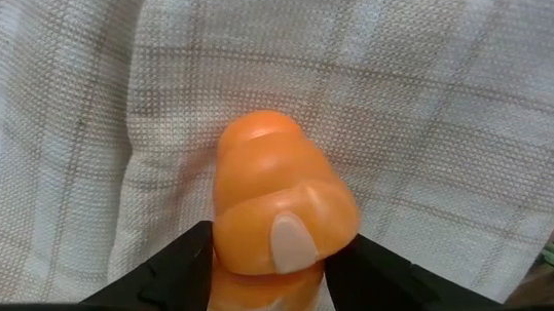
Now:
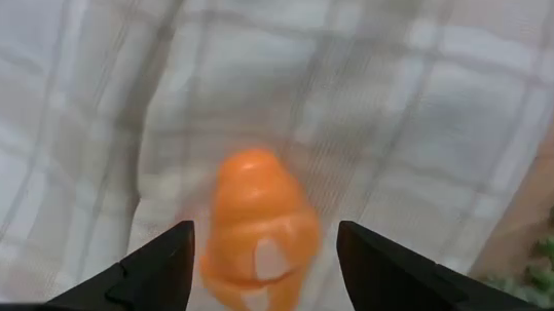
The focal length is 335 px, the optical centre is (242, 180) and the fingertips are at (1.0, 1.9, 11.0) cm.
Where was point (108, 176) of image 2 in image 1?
[85, 123]
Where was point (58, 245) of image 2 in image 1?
[23, 223]
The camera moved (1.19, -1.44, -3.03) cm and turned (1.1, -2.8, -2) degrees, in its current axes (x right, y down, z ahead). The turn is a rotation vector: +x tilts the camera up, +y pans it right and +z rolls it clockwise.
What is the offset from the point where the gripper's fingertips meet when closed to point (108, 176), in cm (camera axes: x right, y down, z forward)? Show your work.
In image 1: (85, 123)
Lens distortion: small
With the camera's turn undone = (85, 123) rotated by (-1.1, 2.8, 2) degrees = (107, 126)
Shift in y = 126 - 176 = -50 px
Pixels from centre = 126 - 180 = -54 px
Depth = (focal length * move down - pixels from centre * move ahead) / shift = (335 * (-1.44) - (-54) * (-3.03)) / (-50) = (-482.4 - 163.62) / (-50) = -646.02 / (-50) = 12.9 cm
Right of the camera = (x - centre x) * depth / focal length = (108 - 242) * 12.9 / 335 = -5.2 cm
Down from the camera = (y - centre y) * depth / focal length = (176 - 180) * 12.9 / 335 = -0.2 cm
Offset = (right, down, depth) - fingertips = (-5.2, -0.2, 12.9) - (1.0, 1.9, 11.0) = (-6.2, -2.1, 1.9) cm
Would closing now pinch that exact spot? no
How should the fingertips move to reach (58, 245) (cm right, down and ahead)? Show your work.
In image 1: (23, 223)
Lens distortion: small
With the camera's turn undone = (23, 223) rotated by (-1.1, 2.8, 2) degrees = (44, 221)
Shift in y = 221 - 245 = -24 px
Pixels from centre = 221 - 180 = 41 px
Depth = (focal length * move down - pixels from centre * move ahead) / shift = (335 * (-1.44) - 41 * (-3.03)) / (-24) = (-482.4 - (-124.23)) / (-24) = -358.17 / (-24) = 14.9 cm
Right of the camera = (x - centre x) * depth / focal length = (58 - 242) * 14.9 / 335 = -8.2 cm
Down from the camera = (y - centre y) * depth / focal length = (245 - 180) * 14.9 / 335 = 2.9 cm
Offset = (right, down, depth) - fingertips = (-8.2, 2.9, 14.9) - (1.0, 1.9, 11.0) = (-9.2, 1.0, 3.9) cm
Would closing now pinch that exact spot? no
